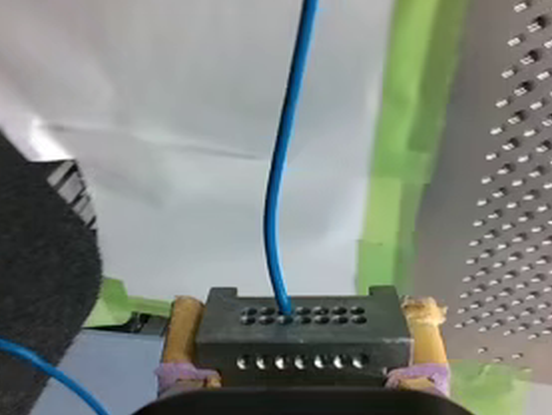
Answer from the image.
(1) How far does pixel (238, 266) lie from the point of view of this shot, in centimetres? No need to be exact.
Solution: 54 centimetres
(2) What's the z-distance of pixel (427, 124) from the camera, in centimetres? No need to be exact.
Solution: 39 centimetres
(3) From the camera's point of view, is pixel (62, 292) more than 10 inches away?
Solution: yes
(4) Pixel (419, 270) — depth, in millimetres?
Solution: 480 millimetres
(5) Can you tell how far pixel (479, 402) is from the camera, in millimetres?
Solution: 559 millimetres
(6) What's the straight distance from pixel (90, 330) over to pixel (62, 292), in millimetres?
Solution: 110 millimetres
